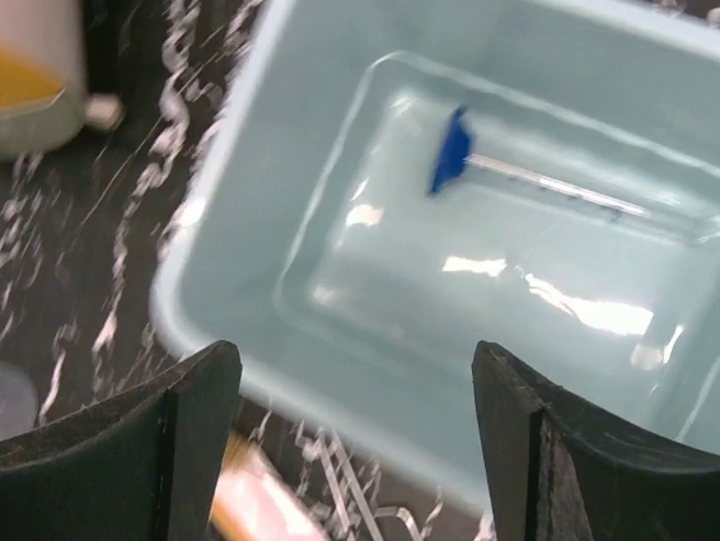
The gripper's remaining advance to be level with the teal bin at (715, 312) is 0.111 metres.
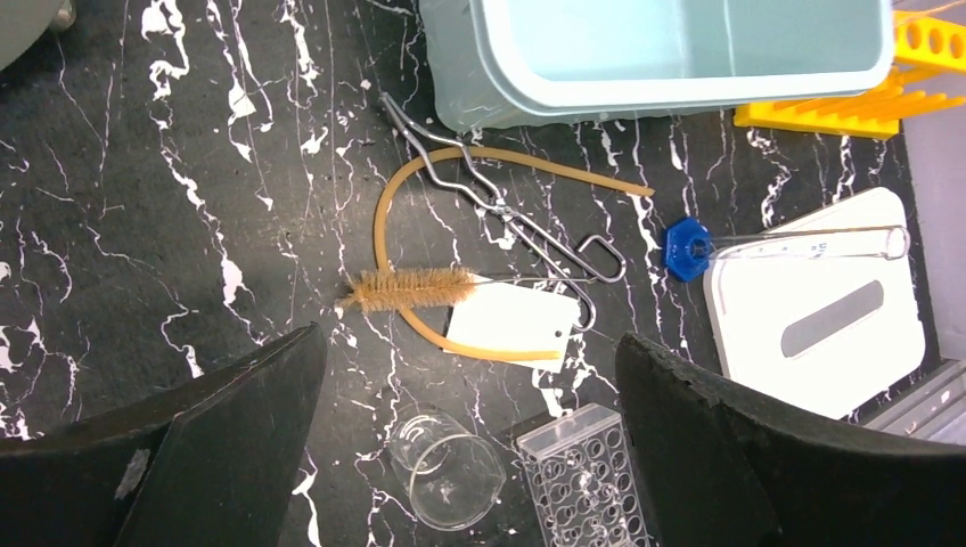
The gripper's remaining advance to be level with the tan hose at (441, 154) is 0.206 metres.
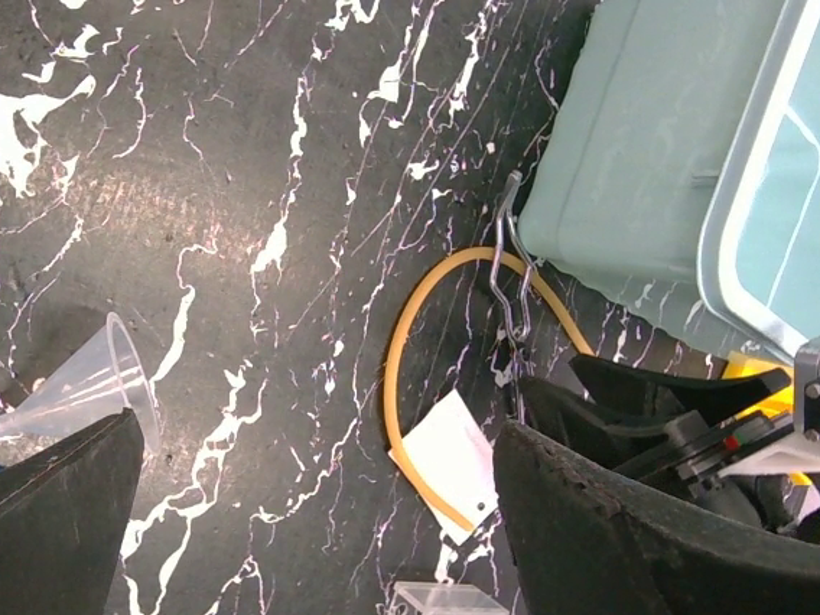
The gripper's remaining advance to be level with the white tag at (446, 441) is 0.129 metres.
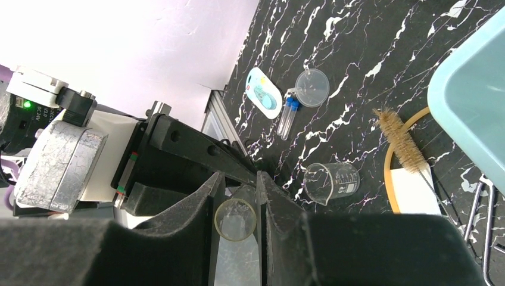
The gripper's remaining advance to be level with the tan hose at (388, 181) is 0.103 metres.
